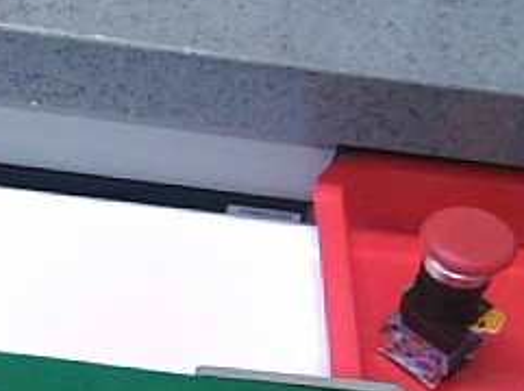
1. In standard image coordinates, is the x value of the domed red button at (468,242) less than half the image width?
no
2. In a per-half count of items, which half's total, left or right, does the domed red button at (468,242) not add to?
left
